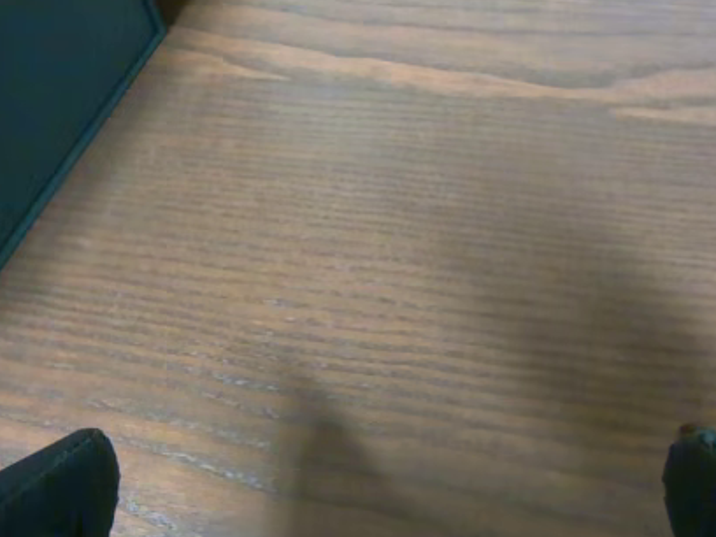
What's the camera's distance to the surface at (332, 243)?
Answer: 0.198 m
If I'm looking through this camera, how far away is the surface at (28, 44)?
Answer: 0.184 m
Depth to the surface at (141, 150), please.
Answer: 0.226 m
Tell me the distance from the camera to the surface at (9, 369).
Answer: 0.177 m
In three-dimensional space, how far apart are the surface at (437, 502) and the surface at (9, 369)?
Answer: 0.133 m
